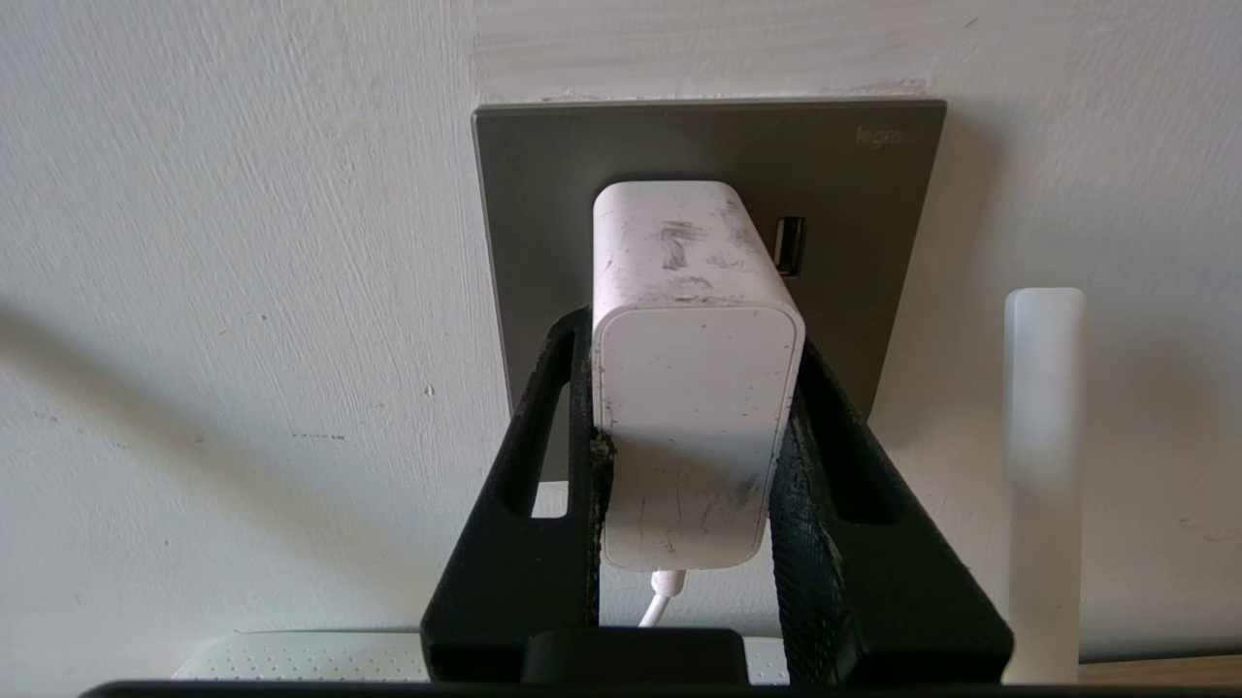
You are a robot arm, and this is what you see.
Please work out how wide the white adapter at (694, 388) is. 1.2 in
How long is it, the white adapter at (694, 388)? 2.8 in
Estimate the camera's range to the dark grey wall socket at (699, 145). 4.6 in
Distance of the white adapter at (694, 388) from the lens? 3.7 in
